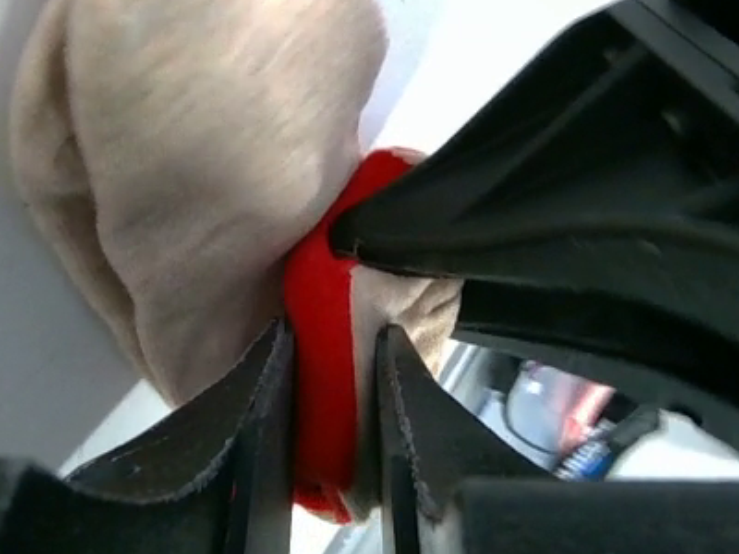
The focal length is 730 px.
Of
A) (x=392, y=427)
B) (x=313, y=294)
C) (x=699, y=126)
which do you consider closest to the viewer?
(x=392, y=427)

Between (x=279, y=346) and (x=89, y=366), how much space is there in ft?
0.123

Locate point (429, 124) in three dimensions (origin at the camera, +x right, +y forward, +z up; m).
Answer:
(0.019, 0.229, 0.049)

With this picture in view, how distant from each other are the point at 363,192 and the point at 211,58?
0.057m

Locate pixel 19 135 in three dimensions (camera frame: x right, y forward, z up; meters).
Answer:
(-0.051, 0.103, 0.020)

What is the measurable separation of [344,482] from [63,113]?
0.250 feet

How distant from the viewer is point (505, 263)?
0.134 meters

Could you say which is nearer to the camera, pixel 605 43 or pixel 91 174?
pixel 91 174

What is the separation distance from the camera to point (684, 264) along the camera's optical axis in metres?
0.100

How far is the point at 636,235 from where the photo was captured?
0.106 meters

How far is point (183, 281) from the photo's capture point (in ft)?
0.438

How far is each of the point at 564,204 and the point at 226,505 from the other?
3.39 inches

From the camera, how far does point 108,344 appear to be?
0.447 ft

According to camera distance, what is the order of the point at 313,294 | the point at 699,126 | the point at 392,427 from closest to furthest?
the point at 392,427 < the point at 699,126 < the point at 313,294

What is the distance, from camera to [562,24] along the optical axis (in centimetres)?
31.6

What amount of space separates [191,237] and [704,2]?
10.6 centimetres

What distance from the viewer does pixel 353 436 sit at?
130 mm

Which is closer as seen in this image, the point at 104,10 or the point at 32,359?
the point at 104,10

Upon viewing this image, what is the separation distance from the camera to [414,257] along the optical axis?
149 millimetres

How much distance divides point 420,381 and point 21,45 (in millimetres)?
75

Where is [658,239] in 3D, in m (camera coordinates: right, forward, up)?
(0.041, 0.102, 0.005)

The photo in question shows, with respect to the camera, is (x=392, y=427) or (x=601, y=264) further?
(x=601, y=264)

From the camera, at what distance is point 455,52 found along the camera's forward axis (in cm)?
22.8
